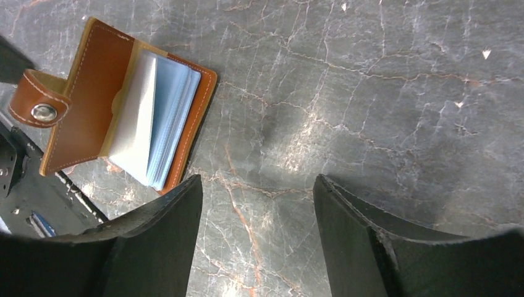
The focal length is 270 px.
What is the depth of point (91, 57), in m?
0.163
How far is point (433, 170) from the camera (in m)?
0.127
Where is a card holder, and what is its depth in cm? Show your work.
Position in the image: (115, 117)
Edge pixels: (86, 161), (140, 40)
Size in the image = √((140 - 86)² + (161 - 40)²) = 133 px
Real size ≈ 9.6 cm
Depth = focal length · real size / size in the image = 270 · 9.6 / 133 = 19.5 cm
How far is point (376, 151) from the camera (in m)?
0.140
